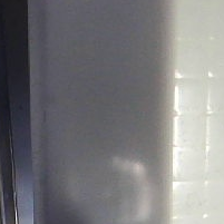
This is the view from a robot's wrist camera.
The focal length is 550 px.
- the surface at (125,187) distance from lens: 7 centimetres
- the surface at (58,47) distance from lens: 7 centimetres
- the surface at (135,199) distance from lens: 7 centimetres
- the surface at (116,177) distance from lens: 7 centimetres
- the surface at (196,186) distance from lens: 29 centimetres
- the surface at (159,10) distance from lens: 7 centimetres
